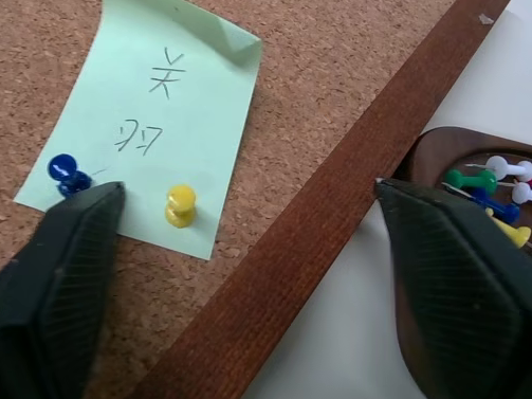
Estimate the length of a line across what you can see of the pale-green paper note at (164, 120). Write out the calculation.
True size ≈ 5.2 cm
Edge pixels: (72, 92), (240, 143)
Size in the image = √((240 − 72)² + (143 − 92)²) = 176 px
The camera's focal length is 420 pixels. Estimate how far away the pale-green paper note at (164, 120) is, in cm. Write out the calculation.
Distance = focal length × true size / size in the image = 420 × 5.2 / 176 = 12.4 cm
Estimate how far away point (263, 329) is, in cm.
9.5
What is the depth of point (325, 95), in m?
0.137
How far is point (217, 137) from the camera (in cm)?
12.1
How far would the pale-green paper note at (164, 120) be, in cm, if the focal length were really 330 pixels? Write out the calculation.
Distance = focal length × true size / size in the image = 330 × 5.2 / 176 = 9.8 cm
